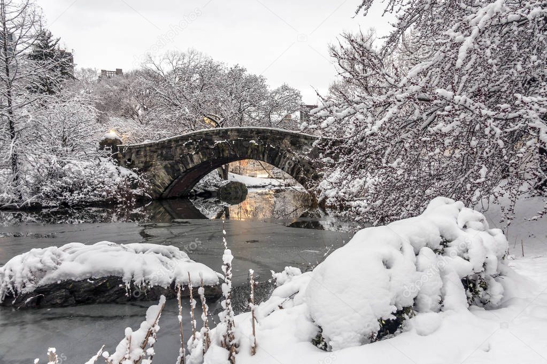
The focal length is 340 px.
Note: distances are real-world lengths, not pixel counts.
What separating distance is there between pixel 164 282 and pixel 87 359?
53.8 inches

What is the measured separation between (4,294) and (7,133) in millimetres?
10076

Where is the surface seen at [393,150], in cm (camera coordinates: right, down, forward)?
(167, -43, 472)

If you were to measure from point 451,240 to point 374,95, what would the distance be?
2.17 metres

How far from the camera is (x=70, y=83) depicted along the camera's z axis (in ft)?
85.6

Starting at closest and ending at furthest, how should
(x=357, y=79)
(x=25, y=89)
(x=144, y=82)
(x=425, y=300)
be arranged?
(x=425, y=300) → (x=357, y=79) → (x=25, y=89) → (x=144, y=82)

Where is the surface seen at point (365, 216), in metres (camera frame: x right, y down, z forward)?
(1.56, 0.58, 5.76)

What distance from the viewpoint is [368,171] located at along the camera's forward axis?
502 cm

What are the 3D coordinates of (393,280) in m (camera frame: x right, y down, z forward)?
(0.73, 0.60, 2.08)

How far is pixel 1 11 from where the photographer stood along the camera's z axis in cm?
1153

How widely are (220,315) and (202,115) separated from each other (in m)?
21.5

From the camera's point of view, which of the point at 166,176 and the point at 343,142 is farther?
the point at 166,176

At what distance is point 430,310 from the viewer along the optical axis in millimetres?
2105

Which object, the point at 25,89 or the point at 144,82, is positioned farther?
the point at 144,82

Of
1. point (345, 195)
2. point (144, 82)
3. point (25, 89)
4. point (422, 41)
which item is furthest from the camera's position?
point (144, 82)

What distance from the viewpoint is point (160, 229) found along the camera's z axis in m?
9.13

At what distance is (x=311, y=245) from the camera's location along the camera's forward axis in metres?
7.26

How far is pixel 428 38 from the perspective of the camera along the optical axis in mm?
5066

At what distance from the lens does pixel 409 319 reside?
2.03 meters

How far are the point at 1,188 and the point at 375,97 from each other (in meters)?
13.1

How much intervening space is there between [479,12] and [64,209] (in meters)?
13.1

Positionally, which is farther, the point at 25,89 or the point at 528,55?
the point at 25,89

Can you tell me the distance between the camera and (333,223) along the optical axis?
31.7 feet
